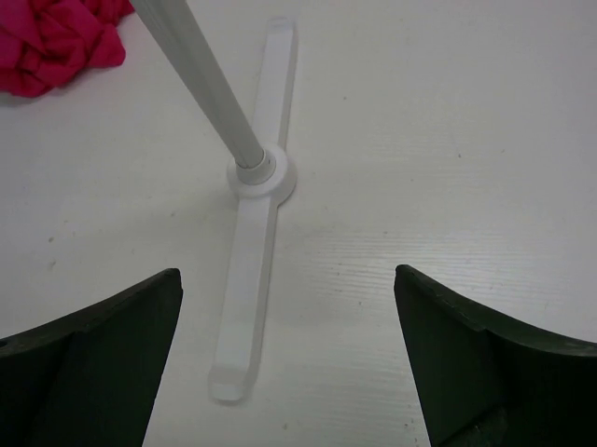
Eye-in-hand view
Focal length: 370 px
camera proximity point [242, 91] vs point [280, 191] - point [280, 191]
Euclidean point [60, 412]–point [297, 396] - 9.0 inches
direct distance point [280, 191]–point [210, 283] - 4.0 inches
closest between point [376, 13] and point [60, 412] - point [60, 412]
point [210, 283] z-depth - 12.7 inches
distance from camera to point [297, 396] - 11.0 inches
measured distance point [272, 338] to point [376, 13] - 14.0 inches
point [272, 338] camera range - 11.7 inches
